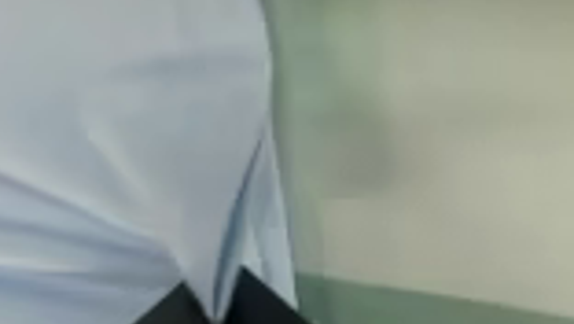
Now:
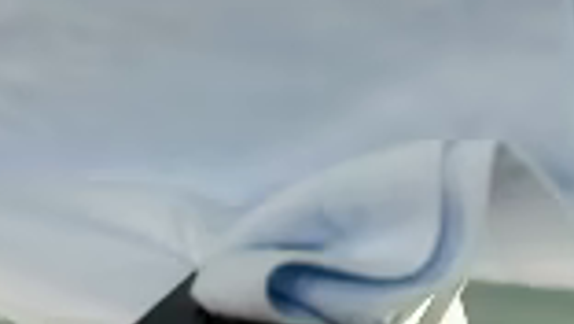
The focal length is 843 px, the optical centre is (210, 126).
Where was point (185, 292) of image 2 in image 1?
on the gripper
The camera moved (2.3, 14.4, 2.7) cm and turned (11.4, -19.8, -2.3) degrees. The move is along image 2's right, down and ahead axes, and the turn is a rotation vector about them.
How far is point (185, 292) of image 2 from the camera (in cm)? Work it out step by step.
Match in image 1: it moves with the camera, so can't triangulate
Depth by eye: about 17.4 cm
